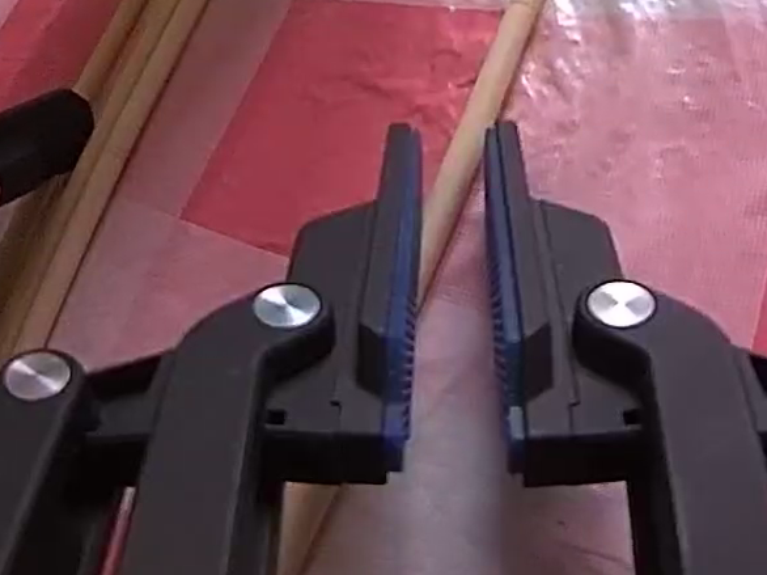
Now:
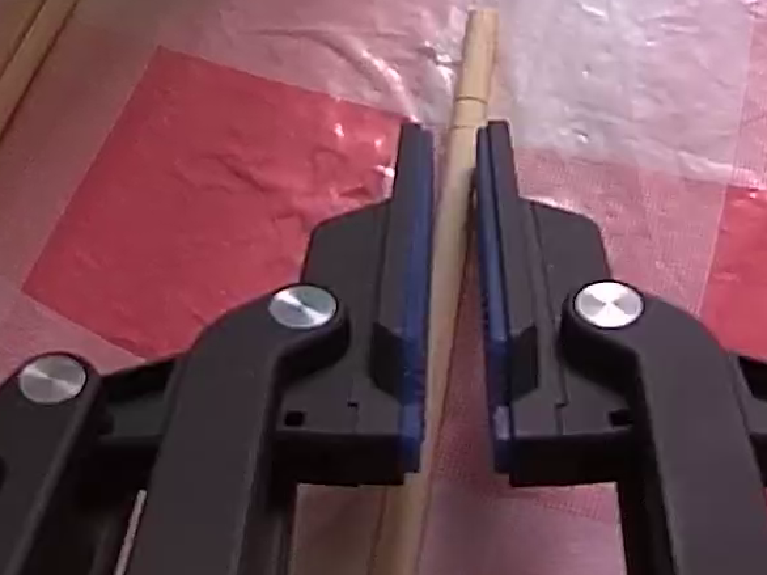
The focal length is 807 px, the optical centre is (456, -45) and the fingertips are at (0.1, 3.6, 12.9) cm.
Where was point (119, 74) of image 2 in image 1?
[260, 26]
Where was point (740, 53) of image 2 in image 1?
out of view
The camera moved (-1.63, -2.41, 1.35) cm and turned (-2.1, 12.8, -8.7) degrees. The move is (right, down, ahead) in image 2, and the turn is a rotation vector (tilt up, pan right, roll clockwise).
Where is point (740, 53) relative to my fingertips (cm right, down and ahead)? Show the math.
In image 1: out of view, so can't triangulate
Estimated depth ≈ 13.7 cm
Right of the camera ≈ 5.1 cm
Down from the camera ≈ 1.7 cm
Offset = (right, down, depth) − fingertips = (5.1, 1.7, 13.7) − (0.1, 3.6, 12.9) = (5.0, -1.9, 0.8) cm
Is that point where the fingertips would close? maybe
